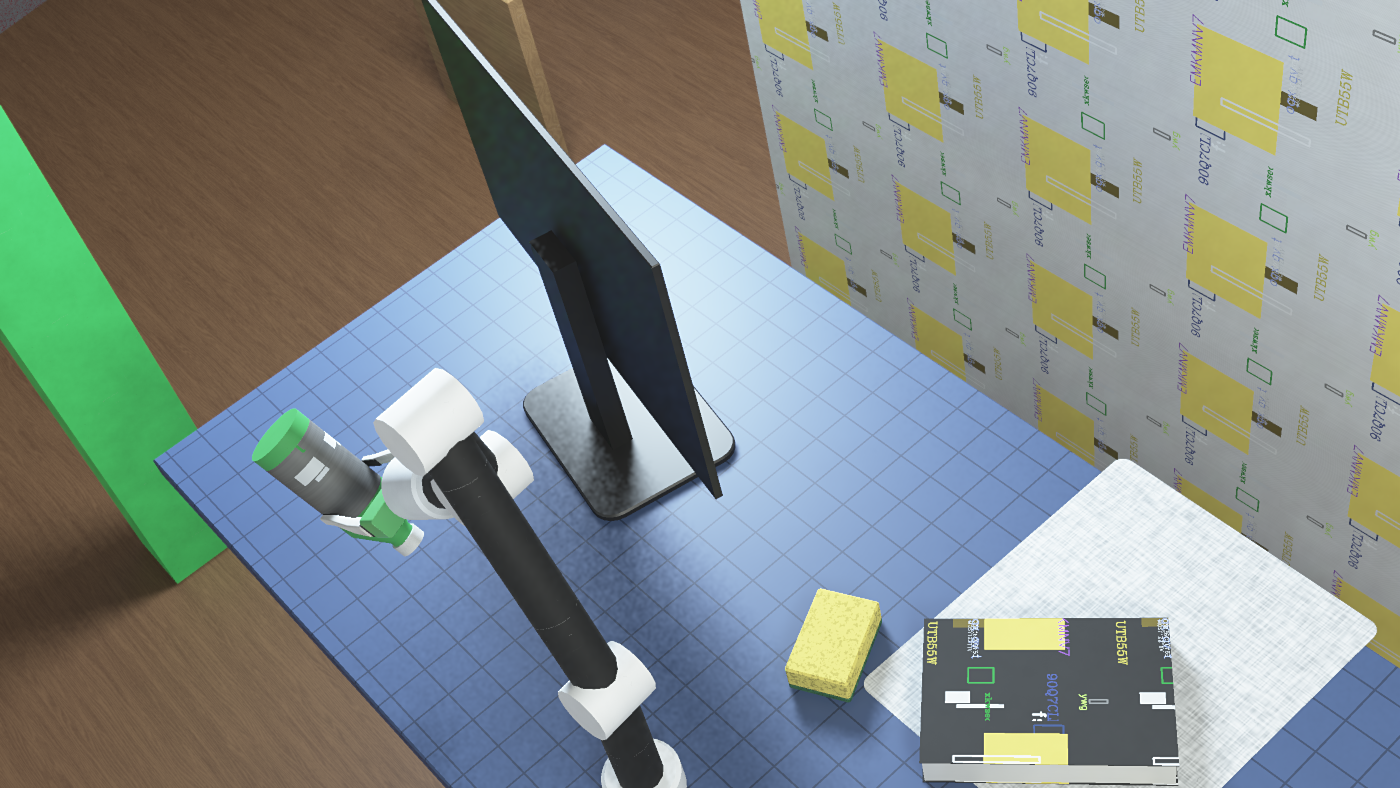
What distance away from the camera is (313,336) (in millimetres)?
3319

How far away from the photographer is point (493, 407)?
1.956 meters

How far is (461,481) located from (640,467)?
0.529 m

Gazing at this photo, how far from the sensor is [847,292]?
2.543 metres

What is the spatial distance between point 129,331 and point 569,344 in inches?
44.42

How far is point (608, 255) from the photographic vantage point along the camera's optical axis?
153.7 centimetres

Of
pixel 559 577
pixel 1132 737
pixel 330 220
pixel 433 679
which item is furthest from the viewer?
pixel 330 220

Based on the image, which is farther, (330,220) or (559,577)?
(330,220)

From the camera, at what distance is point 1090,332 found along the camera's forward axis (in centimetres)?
210.5

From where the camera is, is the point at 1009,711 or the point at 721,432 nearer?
the point at 1009,711

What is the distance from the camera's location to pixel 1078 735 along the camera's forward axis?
1525 millimetres

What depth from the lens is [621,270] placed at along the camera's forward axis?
1519 millimetres

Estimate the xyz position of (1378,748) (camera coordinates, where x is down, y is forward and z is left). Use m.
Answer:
(0.305, 1.506, -0.585)

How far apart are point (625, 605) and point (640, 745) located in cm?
25.1

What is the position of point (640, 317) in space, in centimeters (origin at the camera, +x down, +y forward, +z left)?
(-6.8, 154.4, 5.3)

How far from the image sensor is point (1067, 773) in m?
1.524

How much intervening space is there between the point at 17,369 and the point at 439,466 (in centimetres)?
237.3
